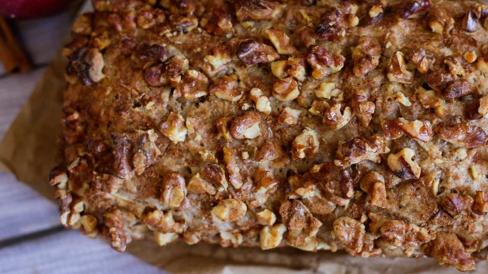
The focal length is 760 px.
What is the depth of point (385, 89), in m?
0.344
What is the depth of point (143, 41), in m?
0.361
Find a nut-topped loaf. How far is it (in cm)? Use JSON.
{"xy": [312, 124], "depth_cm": 34.8}
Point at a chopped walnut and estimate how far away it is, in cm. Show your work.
Pixel: (461, 134)
Endpoints: (434, 130), (486, 138)
Apparent size = sqrt((486 - 434)^2 + (138 - 130)^2) = 53 px
True size ≈ 2.4 cm
Depth = focal length * true size / apparent size = 760 * 2.4 / 53 = 34.4 cm
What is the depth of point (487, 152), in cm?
34.3
